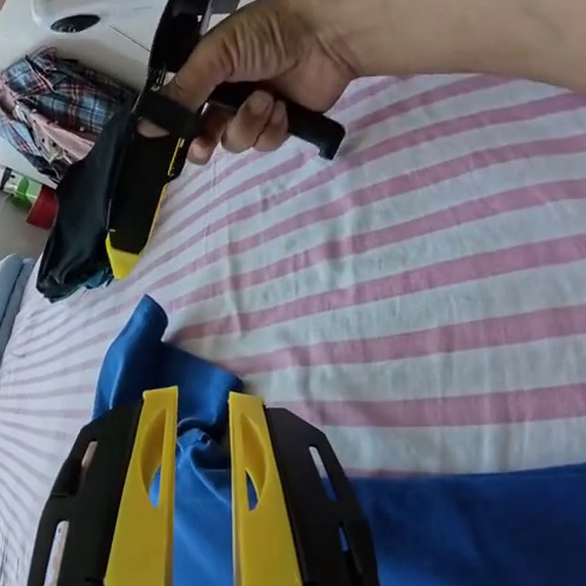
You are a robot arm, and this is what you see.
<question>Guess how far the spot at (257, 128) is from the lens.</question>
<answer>roughly 23 cm</answer>
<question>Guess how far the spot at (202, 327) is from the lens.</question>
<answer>roughly 32 cm</answer>
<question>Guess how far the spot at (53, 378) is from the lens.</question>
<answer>roughly 55 cm</answer>
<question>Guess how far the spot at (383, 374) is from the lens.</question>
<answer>roughly 21 cm</answer>
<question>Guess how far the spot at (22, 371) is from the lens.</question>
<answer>roughly 70 cm</answer>
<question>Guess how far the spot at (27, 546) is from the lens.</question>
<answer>roughly 35 cm</answer>
